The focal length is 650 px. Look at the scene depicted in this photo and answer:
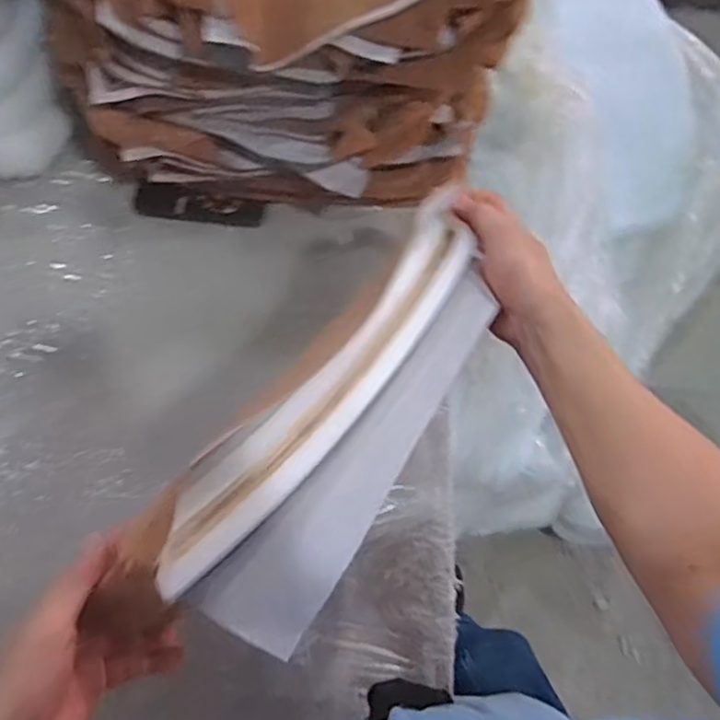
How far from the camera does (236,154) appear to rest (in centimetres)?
71.2

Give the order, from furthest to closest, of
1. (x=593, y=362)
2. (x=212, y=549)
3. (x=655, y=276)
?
(x=655, y=276) > (x=593, y=362) > (x=212, y=549)

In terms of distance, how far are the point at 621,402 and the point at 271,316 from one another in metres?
0.44

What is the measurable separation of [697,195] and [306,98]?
85.5 centimetres

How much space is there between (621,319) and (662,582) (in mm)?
853

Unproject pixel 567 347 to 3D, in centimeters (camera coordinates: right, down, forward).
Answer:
(16.0, -1.0, 50.2)

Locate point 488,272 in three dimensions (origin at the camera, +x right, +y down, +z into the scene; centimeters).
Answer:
(10.7, -7.2, 54.2)

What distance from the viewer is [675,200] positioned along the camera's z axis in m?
1.20

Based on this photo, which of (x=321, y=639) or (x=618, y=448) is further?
(x=321, y=639)

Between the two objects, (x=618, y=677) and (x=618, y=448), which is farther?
(x=618, y=677)

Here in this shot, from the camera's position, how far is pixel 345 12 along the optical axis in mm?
607

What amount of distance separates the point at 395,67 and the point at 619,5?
0.91m

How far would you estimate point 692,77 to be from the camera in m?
1.23

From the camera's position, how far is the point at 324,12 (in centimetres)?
61.0

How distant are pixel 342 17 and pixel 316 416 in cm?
38.2

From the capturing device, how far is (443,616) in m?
0.65

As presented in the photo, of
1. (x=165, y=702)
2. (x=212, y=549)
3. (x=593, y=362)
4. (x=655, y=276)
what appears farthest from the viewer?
(x=655, y=276)

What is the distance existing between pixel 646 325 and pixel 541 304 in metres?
0.83

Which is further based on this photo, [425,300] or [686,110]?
[686,110]

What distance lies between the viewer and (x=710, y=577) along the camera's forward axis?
40.6cm

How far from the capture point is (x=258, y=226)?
81.6 centimetres

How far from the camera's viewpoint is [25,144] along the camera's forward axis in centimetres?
80.5

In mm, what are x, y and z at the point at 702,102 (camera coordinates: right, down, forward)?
(641, -482, 1222)
